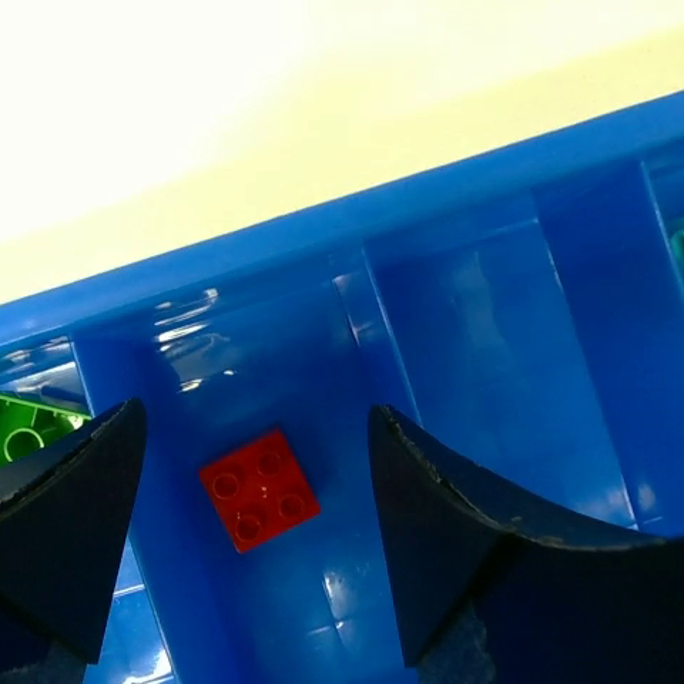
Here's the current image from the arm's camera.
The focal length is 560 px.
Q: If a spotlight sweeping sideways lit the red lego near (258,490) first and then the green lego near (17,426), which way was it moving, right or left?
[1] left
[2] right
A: 1
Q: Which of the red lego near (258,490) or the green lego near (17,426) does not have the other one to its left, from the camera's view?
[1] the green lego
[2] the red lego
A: 1
